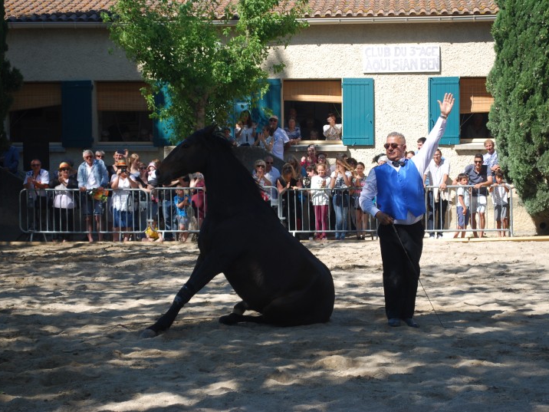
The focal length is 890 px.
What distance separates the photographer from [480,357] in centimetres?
688

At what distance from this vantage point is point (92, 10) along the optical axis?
2207 cm

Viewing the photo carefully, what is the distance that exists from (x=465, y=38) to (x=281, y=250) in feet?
47.1

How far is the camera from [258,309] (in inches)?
323

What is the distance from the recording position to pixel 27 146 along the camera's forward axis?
20.5 m

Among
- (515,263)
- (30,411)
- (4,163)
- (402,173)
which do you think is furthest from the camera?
(4,163)

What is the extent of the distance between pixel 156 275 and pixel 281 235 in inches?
170

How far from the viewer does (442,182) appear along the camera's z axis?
58.5 ft

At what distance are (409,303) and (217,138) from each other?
2.39m

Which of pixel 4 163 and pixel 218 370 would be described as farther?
pixel 4 163

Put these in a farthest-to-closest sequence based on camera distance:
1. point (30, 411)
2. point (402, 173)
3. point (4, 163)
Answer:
point (4, 163), point (402, 173), point (30, 411)

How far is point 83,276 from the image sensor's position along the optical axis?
480 inches

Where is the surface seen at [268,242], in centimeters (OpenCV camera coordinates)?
(-5, 33, 810)

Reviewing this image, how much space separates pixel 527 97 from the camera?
1698cm

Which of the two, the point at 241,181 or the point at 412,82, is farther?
the point at 412,82

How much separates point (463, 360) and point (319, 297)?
72.0 inches

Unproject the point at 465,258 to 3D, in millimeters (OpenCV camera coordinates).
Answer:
(2920, 807, 13646)

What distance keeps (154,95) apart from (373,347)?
14740 mm

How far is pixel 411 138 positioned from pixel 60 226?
28.4 feet

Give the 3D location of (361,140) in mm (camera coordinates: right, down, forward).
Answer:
(2065, -1546, 21207)

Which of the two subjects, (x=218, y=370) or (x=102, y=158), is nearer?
(x=218, y=370)

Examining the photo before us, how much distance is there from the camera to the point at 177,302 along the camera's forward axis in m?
7.90

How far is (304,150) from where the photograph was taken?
2091 centimetres
